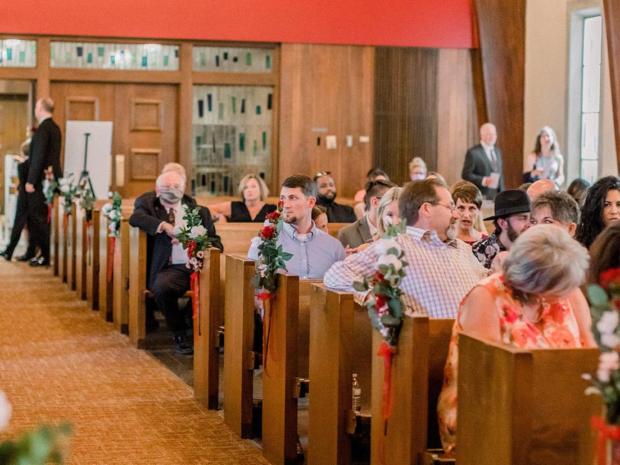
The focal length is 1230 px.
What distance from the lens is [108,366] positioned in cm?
739

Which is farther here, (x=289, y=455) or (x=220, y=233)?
(x=220, y=233)

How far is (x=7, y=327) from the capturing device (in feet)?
28.4

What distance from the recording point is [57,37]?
564 inches

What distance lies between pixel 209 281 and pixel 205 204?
6355mm

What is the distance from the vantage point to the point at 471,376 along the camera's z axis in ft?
11.3

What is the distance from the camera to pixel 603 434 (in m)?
2.78

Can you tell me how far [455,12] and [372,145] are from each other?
192cm

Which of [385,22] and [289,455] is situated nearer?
[289,455]

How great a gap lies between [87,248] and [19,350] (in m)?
2.47

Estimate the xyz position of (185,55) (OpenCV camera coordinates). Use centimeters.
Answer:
(-149, -211, 1471)

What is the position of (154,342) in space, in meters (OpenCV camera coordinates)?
(-1.05, 0.74, 8.32)

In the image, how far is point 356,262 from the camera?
4.95 m

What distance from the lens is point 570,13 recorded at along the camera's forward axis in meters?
13.8

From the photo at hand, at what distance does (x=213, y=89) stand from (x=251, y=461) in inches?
398

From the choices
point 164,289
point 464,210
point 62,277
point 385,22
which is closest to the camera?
point 464,210

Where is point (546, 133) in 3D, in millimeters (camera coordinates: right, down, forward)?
(2310, -968, 12058)

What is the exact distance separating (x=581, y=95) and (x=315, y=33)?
128 inches

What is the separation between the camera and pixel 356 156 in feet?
49.6

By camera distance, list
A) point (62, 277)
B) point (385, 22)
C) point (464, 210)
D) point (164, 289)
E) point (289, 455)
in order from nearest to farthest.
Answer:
point (289, 455) → point (464, 210) → point (164, 289) → point (62, 277) → point (385, 22)

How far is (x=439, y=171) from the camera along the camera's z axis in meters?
15.4

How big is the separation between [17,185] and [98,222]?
474cm

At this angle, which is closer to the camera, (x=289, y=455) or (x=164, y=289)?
(x=289, y=455)
